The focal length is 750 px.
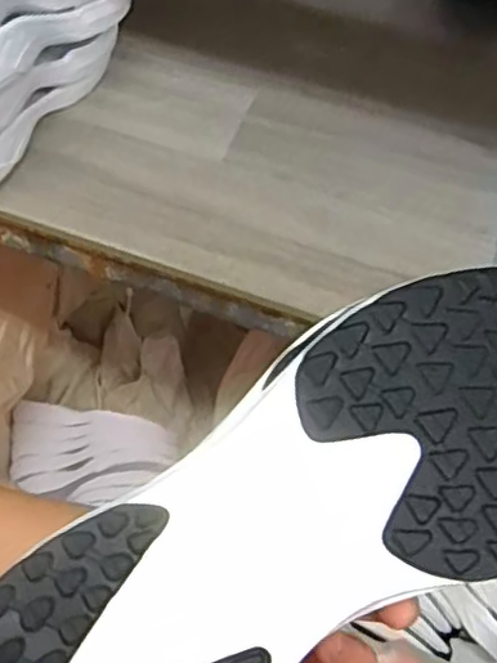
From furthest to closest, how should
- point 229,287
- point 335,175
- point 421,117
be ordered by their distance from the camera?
point 421,117
point 335,175
point 229,287

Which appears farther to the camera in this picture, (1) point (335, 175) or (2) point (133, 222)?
(1) point (335, 175)

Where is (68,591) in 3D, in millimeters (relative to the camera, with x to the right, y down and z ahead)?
(-60, 87, 241)

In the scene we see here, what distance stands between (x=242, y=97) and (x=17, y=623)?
502mm

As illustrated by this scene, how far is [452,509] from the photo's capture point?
0.266 meters

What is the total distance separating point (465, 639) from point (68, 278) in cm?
80.7

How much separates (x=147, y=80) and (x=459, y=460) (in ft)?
1.565

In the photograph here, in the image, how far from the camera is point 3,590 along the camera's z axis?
0.239 m

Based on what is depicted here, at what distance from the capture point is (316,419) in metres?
0.268

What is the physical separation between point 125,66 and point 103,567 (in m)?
0.510

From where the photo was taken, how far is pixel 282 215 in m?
0.568

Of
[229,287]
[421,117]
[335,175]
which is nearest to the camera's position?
[229,287]

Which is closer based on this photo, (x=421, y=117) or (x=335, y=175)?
(x=335, y=175)

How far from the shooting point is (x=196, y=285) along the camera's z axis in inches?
21.02

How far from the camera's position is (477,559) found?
26.2 cm

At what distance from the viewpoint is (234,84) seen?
65.3 cm

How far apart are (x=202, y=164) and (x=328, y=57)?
0.666 feet

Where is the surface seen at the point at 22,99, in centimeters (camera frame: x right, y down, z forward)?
(-16.3, -16.6, 53.4)

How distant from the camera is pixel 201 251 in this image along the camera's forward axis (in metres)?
0.540

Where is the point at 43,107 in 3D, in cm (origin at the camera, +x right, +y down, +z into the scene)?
(-16.2, -17.5, 58.5)

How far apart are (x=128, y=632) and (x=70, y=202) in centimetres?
37.7

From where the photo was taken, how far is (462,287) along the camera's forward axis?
292 mm
